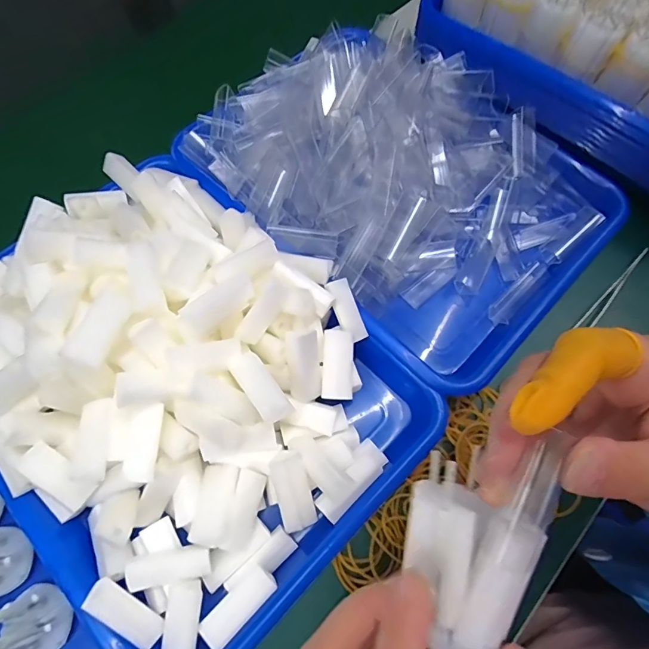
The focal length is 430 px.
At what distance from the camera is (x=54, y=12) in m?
1.576

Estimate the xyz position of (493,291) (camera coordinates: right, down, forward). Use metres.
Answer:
(0.139, -0.027, 0.353)

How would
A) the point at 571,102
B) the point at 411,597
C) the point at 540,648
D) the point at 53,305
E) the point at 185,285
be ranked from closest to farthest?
the point at 411,597 < the point at 53,305 < the point at 185,285 < the point at 540,648 < the point at 571,102

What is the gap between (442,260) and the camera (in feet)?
1.090

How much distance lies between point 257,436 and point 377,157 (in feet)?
0.772

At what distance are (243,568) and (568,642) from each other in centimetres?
24.7

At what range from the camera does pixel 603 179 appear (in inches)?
14.58

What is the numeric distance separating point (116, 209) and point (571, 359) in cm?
31.7

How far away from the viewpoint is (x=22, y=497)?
0.854 feet

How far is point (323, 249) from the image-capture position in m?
0.334

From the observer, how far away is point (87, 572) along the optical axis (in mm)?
255

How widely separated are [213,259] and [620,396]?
250mm

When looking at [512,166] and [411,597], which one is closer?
[411,597]

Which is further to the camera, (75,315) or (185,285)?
(185,285)

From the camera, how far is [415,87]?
0.351 meters

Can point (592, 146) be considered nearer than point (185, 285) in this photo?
No

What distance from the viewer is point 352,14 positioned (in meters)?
0.744

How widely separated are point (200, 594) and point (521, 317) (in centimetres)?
28.2

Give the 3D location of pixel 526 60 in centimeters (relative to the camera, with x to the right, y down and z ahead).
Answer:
(17.7, -23.2, 37.5)

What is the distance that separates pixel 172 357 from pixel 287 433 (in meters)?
0.090

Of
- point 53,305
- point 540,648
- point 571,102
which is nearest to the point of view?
point 53,305

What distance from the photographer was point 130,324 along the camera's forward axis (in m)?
0.252

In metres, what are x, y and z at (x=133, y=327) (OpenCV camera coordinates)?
(-0.113, 0.002, 0.253)
